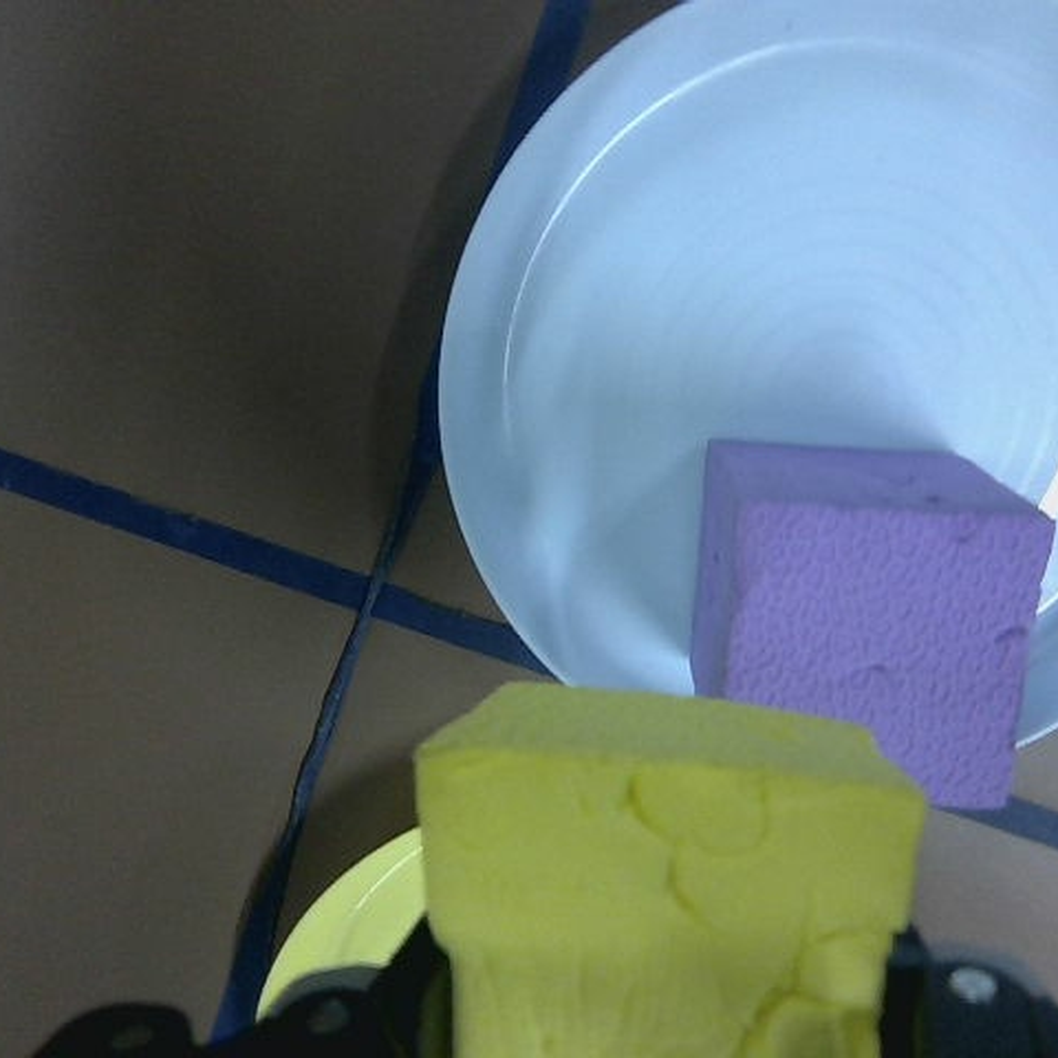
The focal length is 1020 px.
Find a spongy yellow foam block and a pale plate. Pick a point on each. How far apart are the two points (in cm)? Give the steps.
Spongy yellow foam block: pixel (666, 876), depth ≈ 11.9 cm
Pale plate: pixel (955, 225), depth ≈ 23.1 cm
Difference across the image ≈ 13.3 cm
Depth difference = 23.1 - 11.9 = 11.2 cm
Straight-line distance = sqrt(difference across the image^2 + depth difference^2) = sqrt(13.3^2 + 11.2^2) = 17.4 cm
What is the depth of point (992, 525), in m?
0.188
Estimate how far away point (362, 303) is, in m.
0.245
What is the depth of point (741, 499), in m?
0.191
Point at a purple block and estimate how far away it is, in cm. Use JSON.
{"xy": [871, 578], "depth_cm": 19.1}
